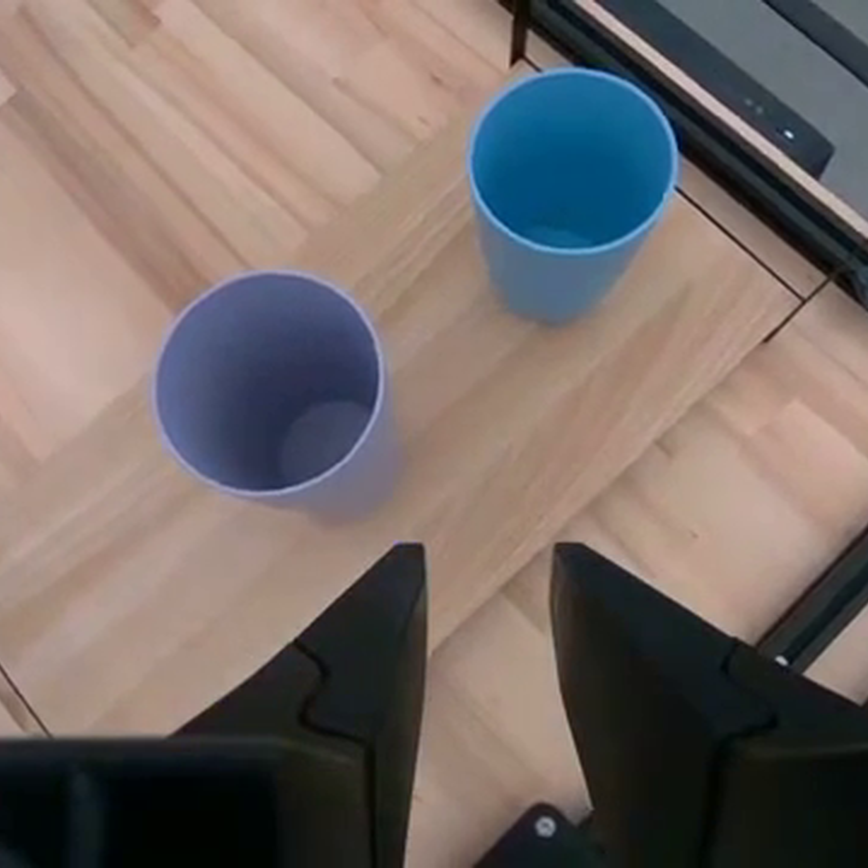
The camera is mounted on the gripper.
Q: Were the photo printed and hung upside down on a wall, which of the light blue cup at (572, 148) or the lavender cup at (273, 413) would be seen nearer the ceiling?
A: the lavender cup
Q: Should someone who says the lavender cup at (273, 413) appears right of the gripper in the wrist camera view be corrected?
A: yes
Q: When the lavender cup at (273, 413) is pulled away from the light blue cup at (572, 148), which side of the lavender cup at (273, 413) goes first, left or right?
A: left
